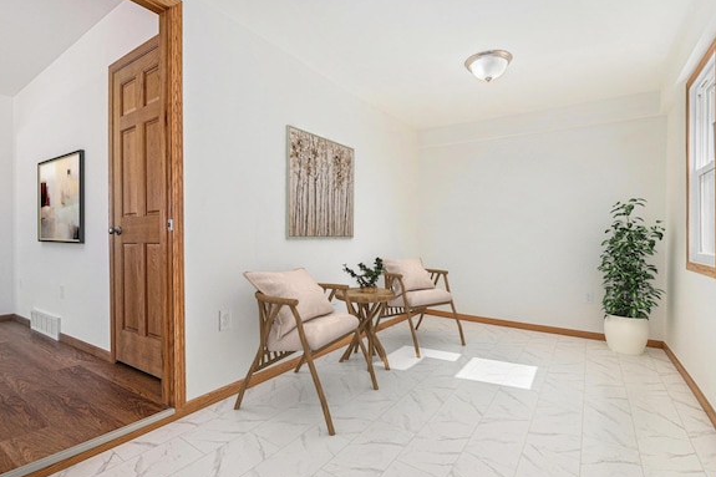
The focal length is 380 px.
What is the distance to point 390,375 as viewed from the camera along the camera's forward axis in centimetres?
280

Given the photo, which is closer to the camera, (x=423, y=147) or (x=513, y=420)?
(x=513, y=420)

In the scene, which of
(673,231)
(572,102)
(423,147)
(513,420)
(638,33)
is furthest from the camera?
(423,147)

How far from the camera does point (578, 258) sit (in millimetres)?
3891

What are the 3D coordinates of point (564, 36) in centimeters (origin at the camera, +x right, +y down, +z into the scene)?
(143, -139, 256)

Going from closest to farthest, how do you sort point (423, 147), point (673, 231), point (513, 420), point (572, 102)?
point (513, 420) → point (673, 231) → point (572, 102) → point (423, 147)

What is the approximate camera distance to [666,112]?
341cm

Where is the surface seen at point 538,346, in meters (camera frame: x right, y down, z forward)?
(1.71, 1.03, 3.52)

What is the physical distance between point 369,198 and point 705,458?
309cm

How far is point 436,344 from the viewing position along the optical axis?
360 cm

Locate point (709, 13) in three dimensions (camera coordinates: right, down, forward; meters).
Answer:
(1.99, -1.28, 2.08)

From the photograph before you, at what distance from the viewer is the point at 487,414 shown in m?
2.18

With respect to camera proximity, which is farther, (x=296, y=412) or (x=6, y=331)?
(x=6, y=331)

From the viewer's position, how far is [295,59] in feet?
9.88

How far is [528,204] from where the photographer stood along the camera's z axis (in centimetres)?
419

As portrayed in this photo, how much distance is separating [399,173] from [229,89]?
2.45 meters

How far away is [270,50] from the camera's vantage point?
2.80m

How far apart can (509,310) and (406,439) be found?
9.26ft

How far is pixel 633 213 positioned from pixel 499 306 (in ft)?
5.42

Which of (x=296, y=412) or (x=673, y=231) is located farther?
(x=673, y=231)

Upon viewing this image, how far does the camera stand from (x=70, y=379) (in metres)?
2.63

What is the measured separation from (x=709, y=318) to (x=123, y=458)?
3.24 metres

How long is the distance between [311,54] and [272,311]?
200 centimetres
